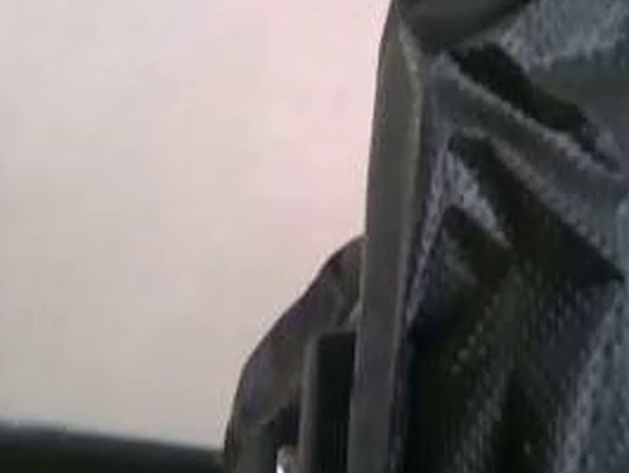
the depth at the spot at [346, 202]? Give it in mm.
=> 467 millimeters
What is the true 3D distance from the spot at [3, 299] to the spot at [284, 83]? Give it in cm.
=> 19 centimeters
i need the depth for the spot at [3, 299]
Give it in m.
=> 0.46 meters
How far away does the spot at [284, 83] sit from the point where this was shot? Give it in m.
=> 0.43 meters
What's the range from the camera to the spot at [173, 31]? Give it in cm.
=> 40 centimeters
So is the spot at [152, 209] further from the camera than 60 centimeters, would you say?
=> no
